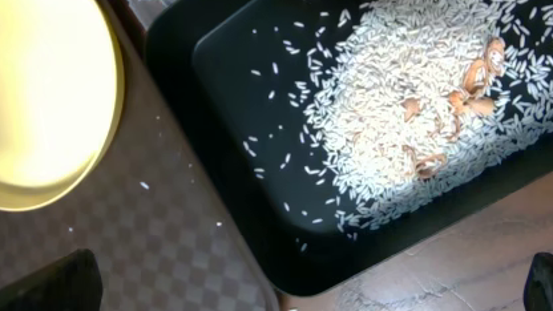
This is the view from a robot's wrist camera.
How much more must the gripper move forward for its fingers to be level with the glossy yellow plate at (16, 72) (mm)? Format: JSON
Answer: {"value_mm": 243}
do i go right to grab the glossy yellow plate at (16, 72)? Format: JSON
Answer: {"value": false}
